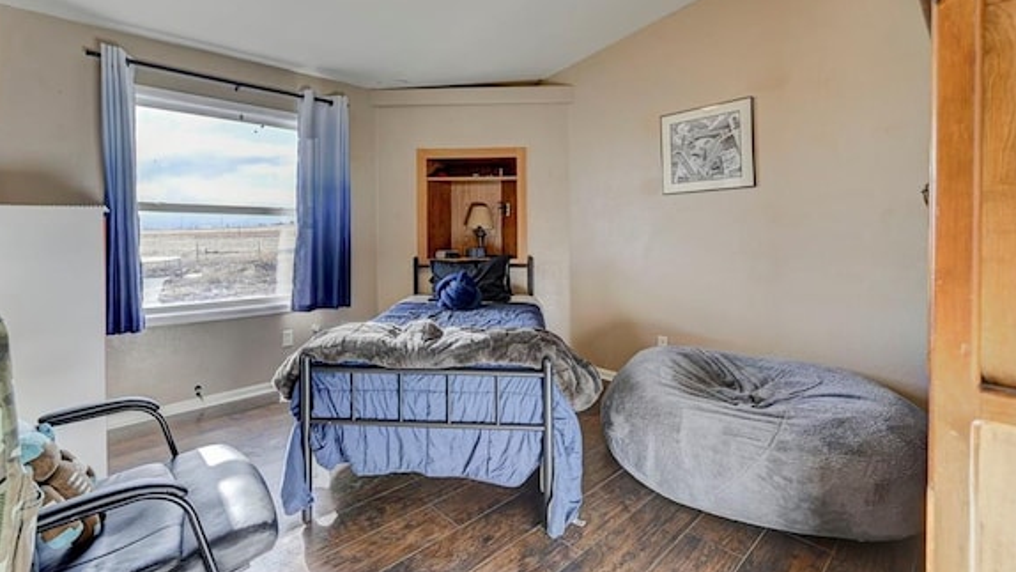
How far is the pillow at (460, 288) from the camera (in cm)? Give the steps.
Opposite edges: (433, 296), (482, 296)
True span ≈ 35.4 cm
Span in pixels = 482 - 433 = 49 px
Focal length ≈ 430 px
Distance from the camera = focal length · true span / span in pixels = 430 · 35.4 / 49 = 310.7 cm
